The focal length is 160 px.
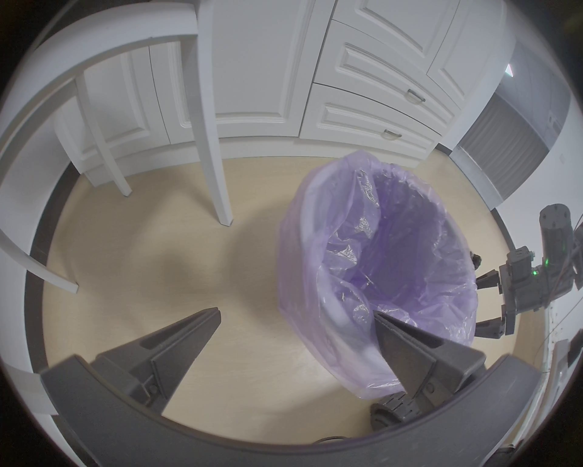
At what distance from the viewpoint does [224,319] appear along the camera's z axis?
26.4cm

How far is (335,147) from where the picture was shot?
0.546m

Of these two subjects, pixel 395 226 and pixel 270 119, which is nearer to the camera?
pixel 395 226

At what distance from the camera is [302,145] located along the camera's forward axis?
51.2 centimetres

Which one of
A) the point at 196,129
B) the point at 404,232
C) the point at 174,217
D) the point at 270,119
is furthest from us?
the point at 270,119

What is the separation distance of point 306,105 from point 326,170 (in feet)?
1.298

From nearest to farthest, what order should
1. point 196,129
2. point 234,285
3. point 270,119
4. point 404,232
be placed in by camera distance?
1. point 196,129
2. point 404,232
3. point 234,285
4. point 270,119

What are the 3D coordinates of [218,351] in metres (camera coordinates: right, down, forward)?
(-0.133, 0.215, 0.232)

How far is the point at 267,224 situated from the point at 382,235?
0.847ft

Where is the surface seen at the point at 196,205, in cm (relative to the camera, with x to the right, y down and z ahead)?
(-24.7, -7.7, 37.5)

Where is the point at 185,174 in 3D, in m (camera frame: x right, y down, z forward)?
(-0.332, -0.189, 0.423)

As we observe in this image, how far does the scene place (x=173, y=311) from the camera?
24.7 centimetres

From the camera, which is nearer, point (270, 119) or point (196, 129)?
point (196, 129)

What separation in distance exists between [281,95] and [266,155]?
0.214m

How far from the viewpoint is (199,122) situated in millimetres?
154

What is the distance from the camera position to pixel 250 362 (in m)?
0.234

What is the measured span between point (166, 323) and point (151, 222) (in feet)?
0.838

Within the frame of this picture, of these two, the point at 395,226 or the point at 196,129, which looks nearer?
the point at 196,129

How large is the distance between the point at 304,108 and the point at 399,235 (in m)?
0.425

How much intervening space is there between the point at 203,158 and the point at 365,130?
0.566m

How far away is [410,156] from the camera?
0.656 meters

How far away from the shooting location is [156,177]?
398mm

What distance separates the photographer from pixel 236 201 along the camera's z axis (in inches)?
15.96
